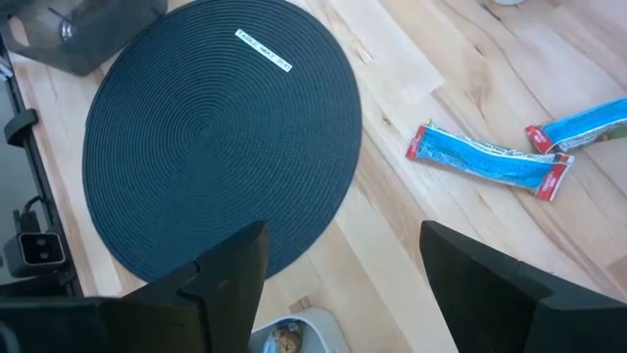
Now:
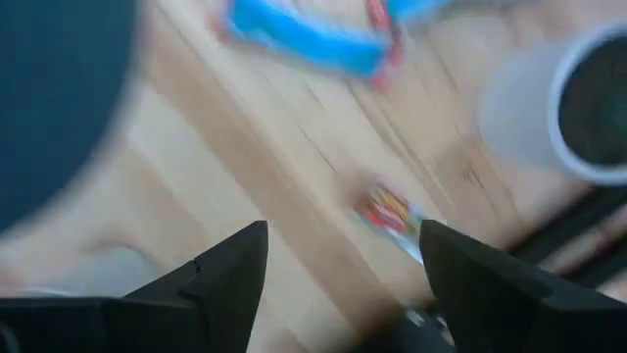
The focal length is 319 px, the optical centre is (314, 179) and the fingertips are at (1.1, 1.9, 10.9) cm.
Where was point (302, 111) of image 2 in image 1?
[471, 210]
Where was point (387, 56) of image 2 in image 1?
[550, 170]
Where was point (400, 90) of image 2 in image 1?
[564, 199]
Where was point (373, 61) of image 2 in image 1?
[537, 174]
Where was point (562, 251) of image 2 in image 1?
out of view
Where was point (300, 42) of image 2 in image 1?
[472, 158]
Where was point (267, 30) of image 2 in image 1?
[444, 149]
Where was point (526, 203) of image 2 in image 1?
out of view
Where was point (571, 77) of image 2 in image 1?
out of view
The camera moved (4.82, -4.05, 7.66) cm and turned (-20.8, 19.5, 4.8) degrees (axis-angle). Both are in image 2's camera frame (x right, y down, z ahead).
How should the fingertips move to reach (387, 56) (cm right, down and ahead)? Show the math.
Match in image 1: (550, 170)
Lens distortion: small, but the parallax is too slight for a reliable depth
Depth ≈ 22.5 cm
Right of the camera = (x - centre x) * depth / focal length = (387 - 314) * 22.5 / 319 = 5.1 cm
Down from the camera = (y - centre y) * depth / focal length = (56 - 179) * 22.5 / 319 = -8.7 cm
Offset = (right, down, depth) - fingertips = (5.1, -8.7, 22.5) - (1.1, 1.9, 10.9) = (4.0, -10.6, 11.6) cm
Between the fingers? no
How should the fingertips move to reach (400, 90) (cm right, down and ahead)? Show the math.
Match in image 1: (564, 199)
Lens distortion: small, but the parallax is too slight for a reliable depth
Depth ≈ 24.7 cm
Right of the camera = (x - centre x) * depth / focal length = (400 - 314) * 24.7 / 319 = 6.7 cm
Down from the camera = (y - centre y) * depth / focal length = (90 - 179) * 24.7 / 319 = -6.9 cm
Offset = (right, down, depth) - fingertips = (6.7, -6.9, 24.7) - (1.1, 1.9, 10.9) = (5.6, -8.8, 13.8) cm
Between the fingers? no
